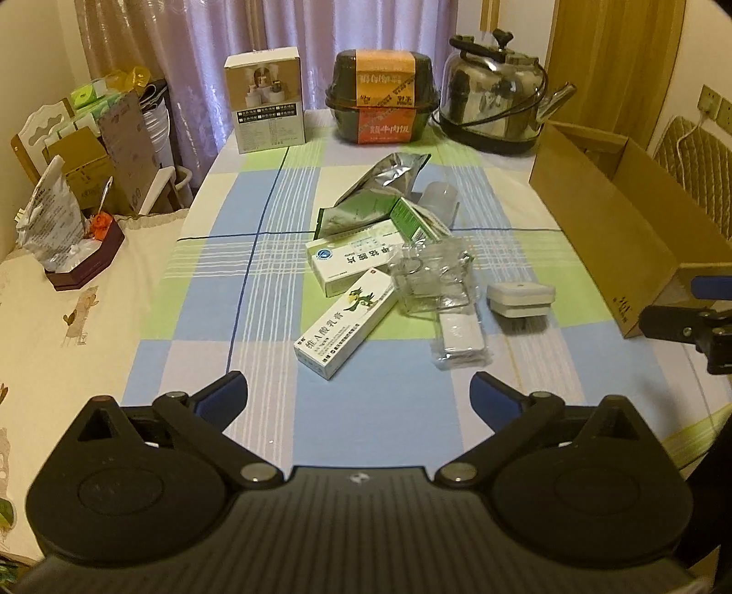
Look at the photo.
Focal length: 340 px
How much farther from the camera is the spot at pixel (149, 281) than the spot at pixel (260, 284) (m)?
Around 0.361 meters

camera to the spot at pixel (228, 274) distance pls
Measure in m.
Around 0.398 meters

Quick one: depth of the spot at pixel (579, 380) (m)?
Around 0.299 meters

